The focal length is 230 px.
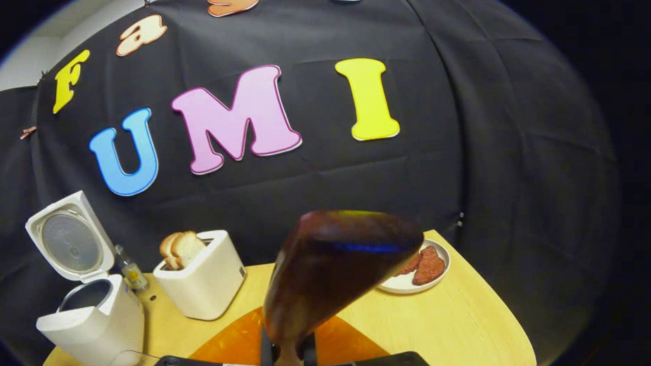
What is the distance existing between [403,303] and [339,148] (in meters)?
0.48

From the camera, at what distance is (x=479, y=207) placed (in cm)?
66.4

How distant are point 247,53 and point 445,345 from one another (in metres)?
0.91

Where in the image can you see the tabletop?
[453,340]

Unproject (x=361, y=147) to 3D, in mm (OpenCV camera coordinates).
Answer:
(107, -120, 656)

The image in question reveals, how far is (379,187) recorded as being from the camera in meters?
0.69

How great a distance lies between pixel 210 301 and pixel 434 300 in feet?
1.48

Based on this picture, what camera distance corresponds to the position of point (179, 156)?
1.947 feet

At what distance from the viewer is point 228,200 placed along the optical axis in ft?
2.11

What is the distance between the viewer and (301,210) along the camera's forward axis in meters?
0.68

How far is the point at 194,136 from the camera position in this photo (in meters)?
0.59

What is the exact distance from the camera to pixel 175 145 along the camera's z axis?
22.97 inches

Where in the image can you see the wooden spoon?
(327, 277)

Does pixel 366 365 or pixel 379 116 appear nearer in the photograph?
pixel 366 365

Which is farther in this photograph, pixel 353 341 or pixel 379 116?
pixel 379 116

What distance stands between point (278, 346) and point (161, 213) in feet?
2.53

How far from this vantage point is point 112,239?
572 mm

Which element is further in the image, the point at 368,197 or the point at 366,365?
the point at 368,197

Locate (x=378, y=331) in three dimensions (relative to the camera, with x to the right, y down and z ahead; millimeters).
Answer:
(105, 279, 297)
